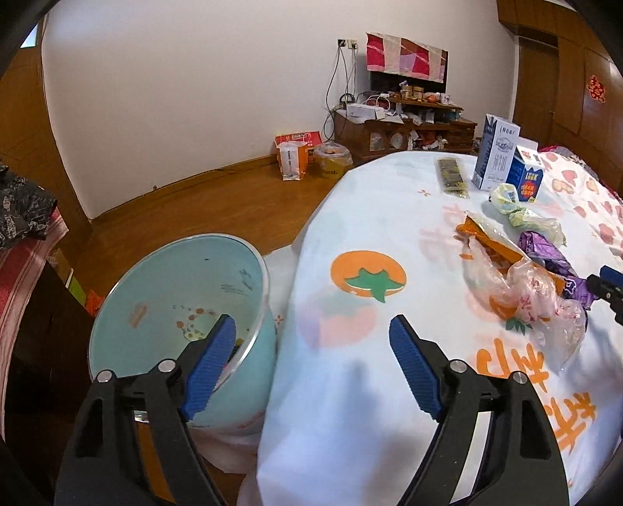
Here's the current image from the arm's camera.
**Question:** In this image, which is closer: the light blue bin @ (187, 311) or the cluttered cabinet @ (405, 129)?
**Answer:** the light blue bin

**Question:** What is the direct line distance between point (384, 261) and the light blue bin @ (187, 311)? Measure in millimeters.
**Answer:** around 288 mm

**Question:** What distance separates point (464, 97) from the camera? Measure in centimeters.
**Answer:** around 195.6 cm

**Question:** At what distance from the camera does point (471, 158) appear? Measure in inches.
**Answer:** around 16.0 in

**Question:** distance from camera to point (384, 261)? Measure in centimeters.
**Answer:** around 20.7 cm

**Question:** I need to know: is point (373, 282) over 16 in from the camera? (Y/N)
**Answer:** N

